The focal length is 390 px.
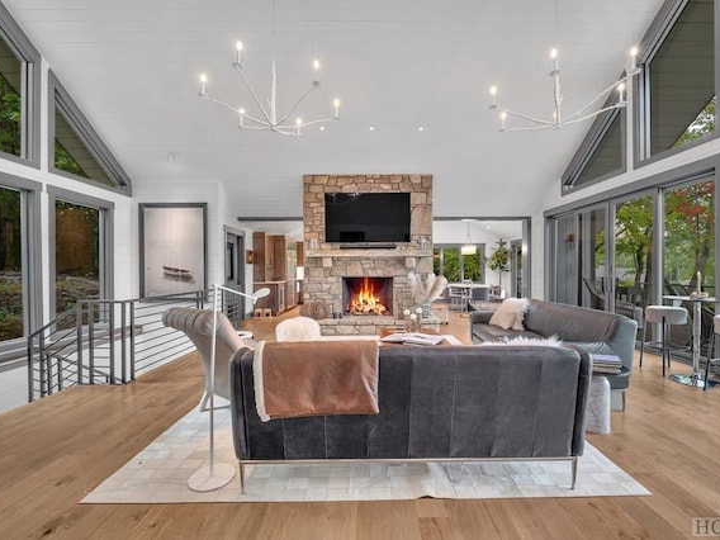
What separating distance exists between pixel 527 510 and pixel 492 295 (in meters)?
10.0

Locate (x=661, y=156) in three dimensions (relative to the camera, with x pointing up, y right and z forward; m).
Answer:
(1.45, 3.86, 4.94)

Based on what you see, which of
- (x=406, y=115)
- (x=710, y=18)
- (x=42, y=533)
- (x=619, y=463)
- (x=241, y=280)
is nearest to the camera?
(x=42, y=533)

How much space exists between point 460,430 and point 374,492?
590 mm

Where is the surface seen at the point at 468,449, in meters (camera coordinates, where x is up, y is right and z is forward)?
(-0.96, 0.58, 2.08)

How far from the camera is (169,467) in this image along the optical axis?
246 centimetres

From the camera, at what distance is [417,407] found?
2.06 metres

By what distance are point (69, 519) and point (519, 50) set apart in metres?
6.19

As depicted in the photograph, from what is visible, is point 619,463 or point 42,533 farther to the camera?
point 619,463

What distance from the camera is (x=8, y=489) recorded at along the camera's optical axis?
2.23m

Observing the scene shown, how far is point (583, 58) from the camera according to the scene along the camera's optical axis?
5158 mm

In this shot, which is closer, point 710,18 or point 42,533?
point 42,533

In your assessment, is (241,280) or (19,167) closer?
(19,167)

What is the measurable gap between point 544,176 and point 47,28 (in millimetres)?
7889

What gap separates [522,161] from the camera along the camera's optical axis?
703 cm

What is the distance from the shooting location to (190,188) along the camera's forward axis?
748 cm

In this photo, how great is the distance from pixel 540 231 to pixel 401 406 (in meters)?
7.45

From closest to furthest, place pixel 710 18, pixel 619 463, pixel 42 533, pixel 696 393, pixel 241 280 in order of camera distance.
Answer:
1. pixel 42 533
2. pixel 619 463
3. pixel 696 393
4. pixel 710 18
5. pixel 241 280

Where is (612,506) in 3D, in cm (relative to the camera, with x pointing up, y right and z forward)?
(-122, 131, 200)

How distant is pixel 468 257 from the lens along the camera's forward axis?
13.9 metres

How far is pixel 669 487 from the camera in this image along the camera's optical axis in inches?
84.4

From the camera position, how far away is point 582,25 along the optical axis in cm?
478

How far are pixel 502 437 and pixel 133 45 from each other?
603cm
